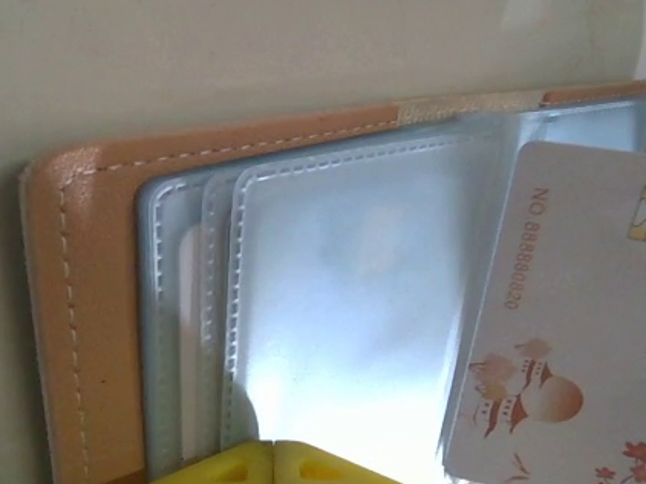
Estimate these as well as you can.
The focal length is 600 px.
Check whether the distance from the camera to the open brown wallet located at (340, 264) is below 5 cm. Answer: No.
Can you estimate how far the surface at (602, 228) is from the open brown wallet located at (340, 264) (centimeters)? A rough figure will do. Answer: Around 5 cm.
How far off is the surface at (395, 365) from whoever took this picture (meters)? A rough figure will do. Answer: Around 0.11 m.
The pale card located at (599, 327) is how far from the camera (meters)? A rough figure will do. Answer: Around 0.12 m.
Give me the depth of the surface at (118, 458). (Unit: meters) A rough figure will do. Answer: Around 0.08 m.
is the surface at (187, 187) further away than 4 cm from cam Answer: Yes.
